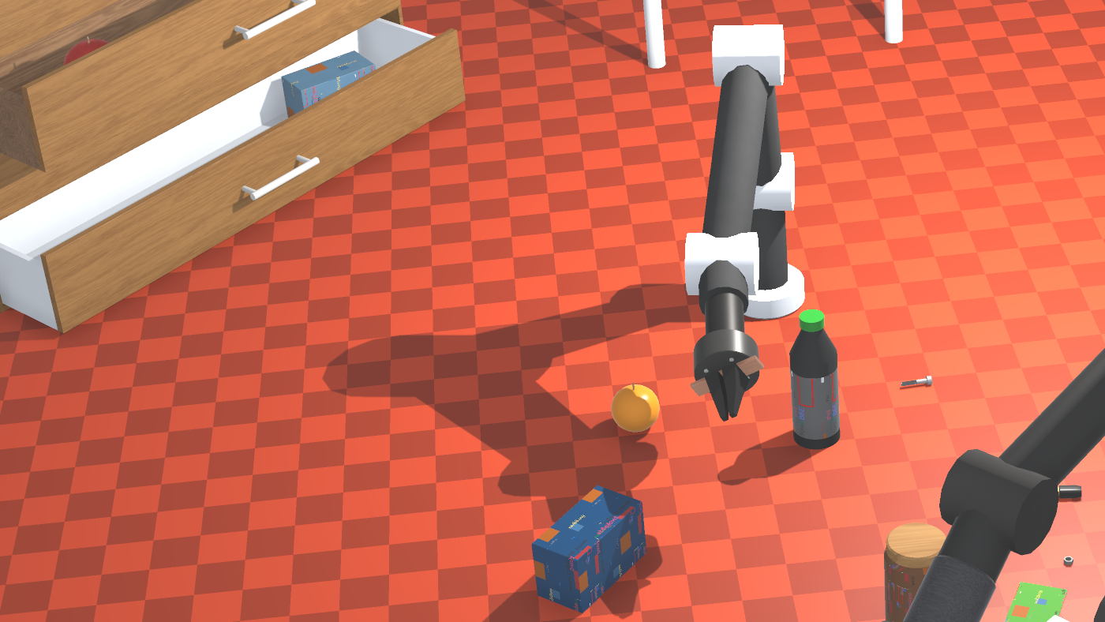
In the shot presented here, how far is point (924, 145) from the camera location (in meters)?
3.666

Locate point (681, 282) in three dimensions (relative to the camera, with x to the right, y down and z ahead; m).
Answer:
(0.177, -0.038, 3.405)

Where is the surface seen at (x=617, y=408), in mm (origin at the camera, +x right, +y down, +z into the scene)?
(81, 121, 3092)

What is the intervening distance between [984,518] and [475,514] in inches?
37.30

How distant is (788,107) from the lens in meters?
3.804

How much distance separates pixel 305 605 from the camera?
9.465ft

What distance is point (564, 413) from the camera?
3.166 meters

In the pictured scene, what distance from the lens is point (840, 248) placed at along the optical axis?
3.444 meters

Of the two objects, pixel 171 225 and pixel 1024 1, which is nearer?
pixel 171 225

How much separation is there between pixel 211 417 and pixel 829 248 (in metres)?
0.883

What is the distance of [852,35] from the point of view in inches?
157.06

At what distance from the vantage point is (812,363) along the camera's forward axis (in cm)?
298.5

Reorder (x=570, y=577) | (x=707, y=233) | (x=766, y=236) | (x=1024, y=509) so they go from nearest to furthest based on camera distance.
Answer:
(x=1024, y=509) → (x=570, y=577) → (x=707, y=233) → (x=766, y=236)

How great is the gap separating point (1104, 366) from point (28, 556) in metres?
1.382

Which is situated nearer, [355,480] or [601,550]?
[601,550]

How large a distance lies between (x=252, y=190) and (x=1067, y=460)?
5.429 feet

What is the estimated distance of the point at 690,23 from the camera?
408.2 cm
